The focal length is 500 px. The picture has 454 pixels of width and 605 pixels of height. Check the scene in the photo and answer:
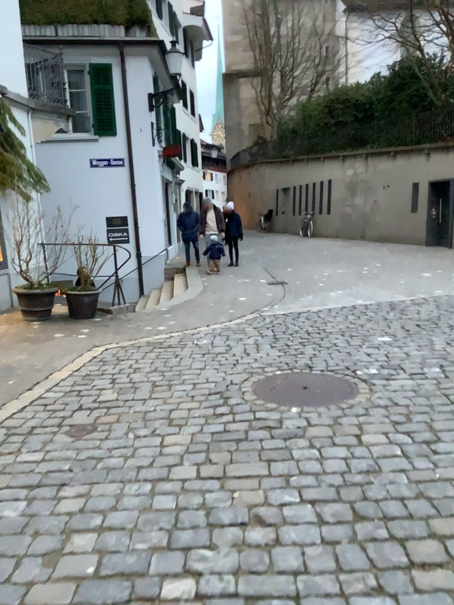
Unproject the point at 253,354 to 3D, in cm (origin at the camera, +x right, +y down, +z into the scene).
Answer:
(25, 54, 460)

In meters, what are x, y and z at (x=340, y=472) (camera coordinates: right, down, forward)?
(0.56, 0.86, 2.42)

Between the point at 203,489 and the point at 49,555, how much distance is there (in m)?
0.71

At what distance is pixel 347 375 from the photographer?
3.85m

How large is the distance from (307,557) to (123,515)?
81 cm

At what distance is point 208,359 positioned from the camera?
4539mm

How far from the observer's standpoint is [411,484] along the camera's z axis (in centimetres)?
228

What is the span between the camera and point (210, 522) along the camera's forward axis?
6.85 ft

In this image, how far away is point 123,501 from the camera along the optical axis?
2.28 metres

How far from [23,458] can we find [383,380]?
8.12ft

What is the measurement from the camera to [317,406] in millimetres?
3258

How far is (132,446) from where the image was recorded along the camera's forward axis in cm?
282

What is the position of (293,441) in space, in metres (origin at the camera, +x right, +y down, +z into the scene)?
(0.37, 0.81, 2.78)

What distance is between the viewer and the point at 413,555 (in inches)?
72.3

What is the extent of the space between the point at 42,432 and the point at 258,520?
161cm

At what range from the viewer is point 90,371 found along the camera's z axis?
171 inches

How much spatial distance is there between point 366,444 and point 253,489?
74 cm
